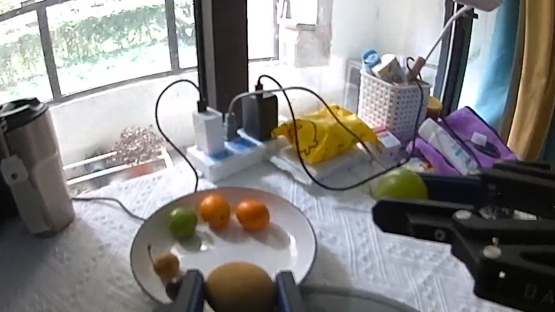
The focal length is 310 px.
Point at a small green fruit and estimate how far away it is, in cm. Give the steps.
Location: (183, 222)
Edge pixels: (182, 208), (182, 240)
Size in the image = 240 - 208 = 32 px
Physical size ≈ 3.5 cm
Depth = focal length * physical size / size in the image = 310 * 3.5 / 32 = 33.9 cm
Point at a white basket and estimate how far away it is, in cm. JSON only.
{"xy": [387, 97], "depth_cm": 43.0}
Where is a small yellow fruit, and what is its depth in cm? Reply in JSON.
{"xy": [166, 264], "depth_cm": 28.0}
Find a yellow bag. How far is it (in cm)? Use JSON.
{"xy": [321, 138], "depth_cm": 40.0}
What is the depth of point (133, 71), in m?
1.680
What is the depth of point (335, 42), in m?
1.977
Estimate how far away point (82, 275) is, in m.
0.299
